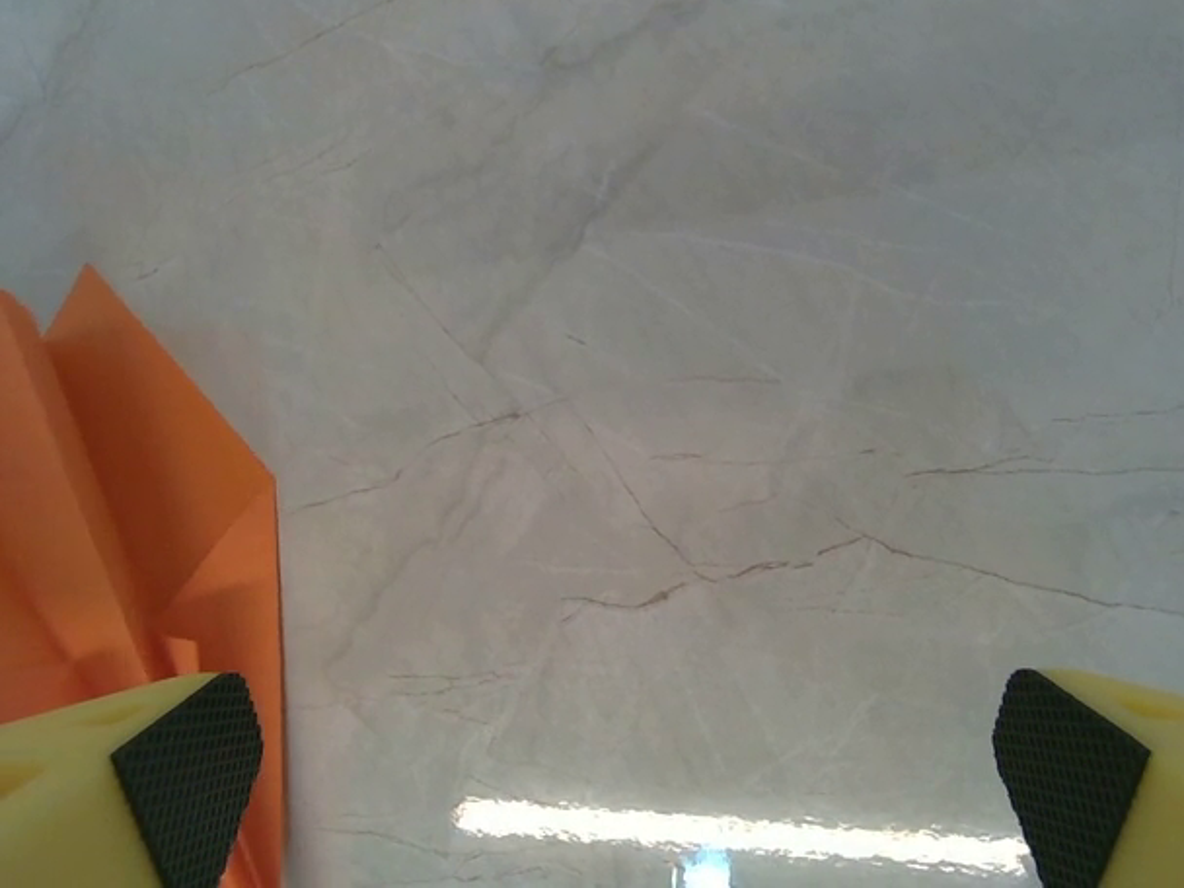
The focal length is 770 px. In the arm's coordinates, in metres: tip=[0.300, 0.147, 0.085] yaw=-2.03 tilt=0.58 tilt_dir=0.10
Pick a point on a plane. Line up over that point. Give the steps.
Plane: at (117, 538)
Spot straight below the gripper: (741, 593)
Offset right in the image ≈ -0.182 m
Offset up in the image ≈ 0.006 m
Image right, in the arm's axes = (cos(yaw), sin(yaw)) = (cos(-2.03), sin(-2.03)) = (-0.443, -0.896)
Image up, in the arm's axes = (-sin(yaw), cos(yaw)) = (0.896, -0.443)
Move = offset right × image right + offset up × image up = -0.182 × (-0.443, -0.896) + 0.006 × (0.896, -0.443) = (0.086, 0.160) m
New position = tip + move = (0.300, 0.147) + (0.086, 0.160) = (0.386, 0.307) m
Distance to move = √(0.086² + 0.160²) = 0.182 m
Lined up to begin with (within 0.02 m)? 0.182 ≥ 0.02, so no
